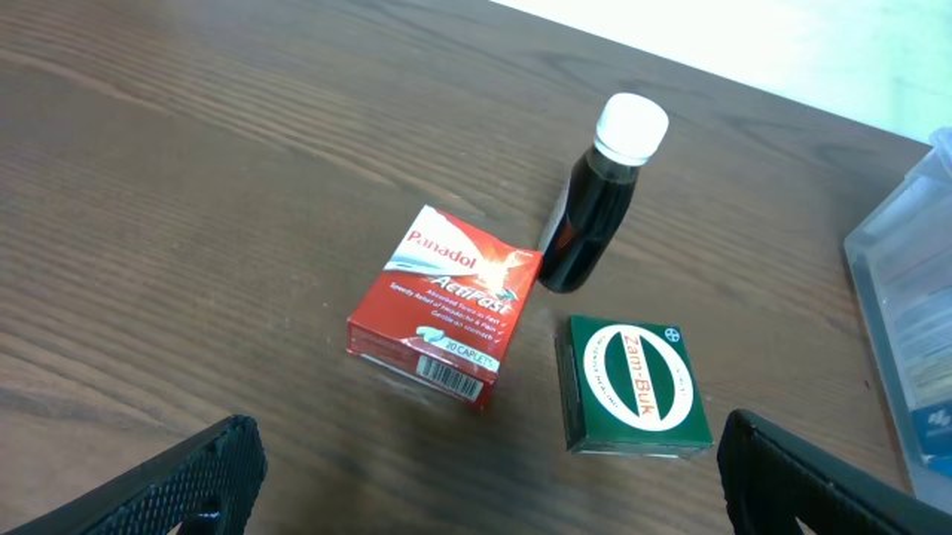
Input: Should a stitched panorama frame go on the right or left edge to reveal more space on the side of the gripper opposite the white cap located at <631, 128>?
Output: left
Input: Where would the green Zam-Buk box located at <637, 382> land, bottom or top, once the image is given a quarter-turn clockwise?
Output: bottom
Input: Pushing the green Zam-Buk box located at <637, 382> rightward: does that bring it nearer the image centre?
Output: no
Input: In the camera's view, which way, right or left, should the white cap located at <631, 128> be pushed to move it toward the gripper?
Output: left
